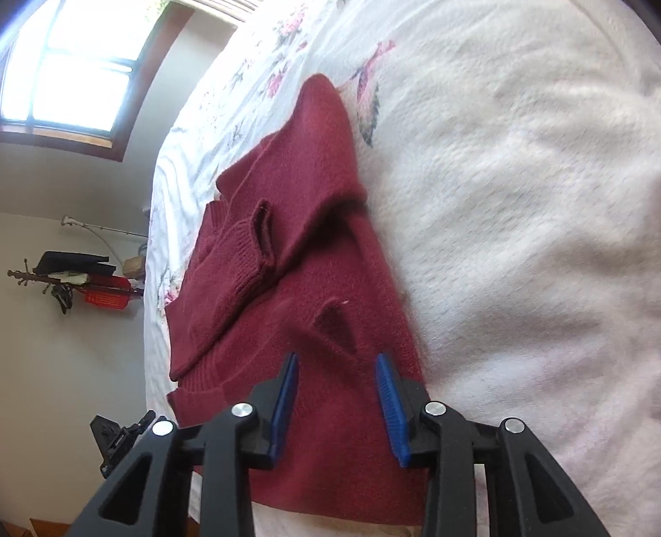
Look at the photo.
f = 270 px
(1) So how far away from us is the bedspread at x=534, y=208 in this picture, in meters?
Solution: approximately 0.095 m
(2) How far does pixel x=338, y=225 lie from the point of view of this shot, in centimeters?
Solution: approximately 17.9 cm
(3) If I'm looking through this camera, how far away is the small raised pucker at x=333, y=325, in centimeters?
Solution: approximately 16.5 cm
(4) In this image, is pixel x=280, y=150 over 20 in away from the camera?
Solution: no
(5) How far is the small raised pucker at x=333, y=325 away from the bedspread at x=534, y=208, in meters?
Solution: approximately 0.130 m
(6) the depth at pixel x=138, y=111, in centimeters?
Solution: approximately 133.3 cm
